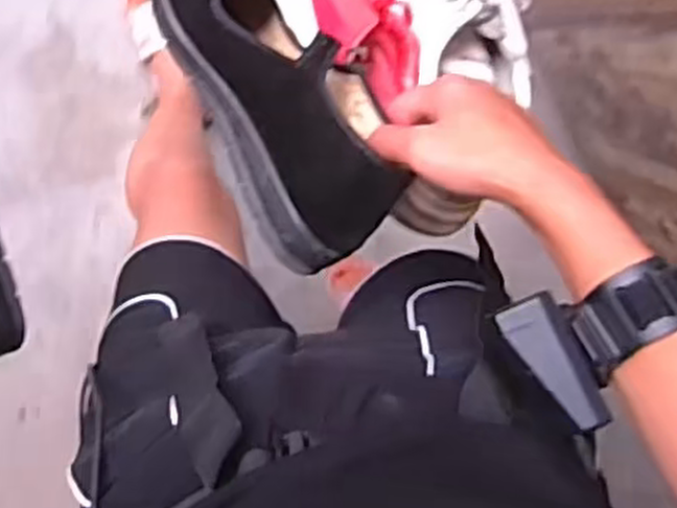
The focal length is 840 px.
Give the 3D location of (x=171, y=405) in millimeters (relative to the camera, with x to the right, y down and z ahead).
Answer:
(-102, 92, 501)

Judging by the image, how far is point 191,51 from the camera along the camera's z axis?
19.41 inches

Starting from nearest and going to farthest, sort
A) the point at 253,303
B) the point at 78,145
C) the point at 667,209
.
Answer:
the point at 253,303
the point at 667,209
the point at 78,145

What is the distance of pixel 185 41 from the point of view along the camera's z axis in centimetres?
49.2

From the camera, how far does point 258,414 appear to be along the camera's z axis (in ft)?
1.46

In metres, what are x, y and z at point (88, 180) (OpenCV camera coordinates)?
(-0.387, -0.114, 1.256)

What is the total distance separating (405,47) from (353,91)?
7.9 cm

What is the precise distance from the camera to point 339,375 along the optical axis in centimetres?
46.4

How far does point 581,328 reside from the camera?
43.0cm

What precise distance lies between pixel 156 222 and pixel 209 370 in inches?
11.76

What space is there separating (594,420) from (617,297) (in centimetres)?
6.0

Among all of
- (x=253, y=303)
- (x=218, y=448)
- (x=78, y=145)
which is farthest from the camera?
(x=78, y=145)

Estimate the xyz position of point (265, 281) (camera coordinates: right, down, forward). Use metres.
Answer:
(-0.109, 0.041, 1.232)

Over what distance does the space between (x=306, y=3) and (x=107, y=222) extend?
785 millimetres

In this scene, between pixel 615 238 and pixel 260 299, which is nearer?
pixel 615 238

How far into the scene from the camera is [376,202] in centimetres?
47.7

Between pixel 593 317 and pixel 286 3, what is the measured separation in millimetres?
297

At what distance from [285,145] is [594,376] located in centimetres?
20.1

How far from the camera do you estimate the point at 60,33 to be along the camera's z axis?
1.18 meters

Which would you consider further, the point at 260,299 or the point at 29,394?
the point at 29,394

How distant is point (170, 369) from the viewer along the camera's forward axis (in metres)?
0.54

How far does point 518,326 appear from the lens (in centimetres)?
42.5
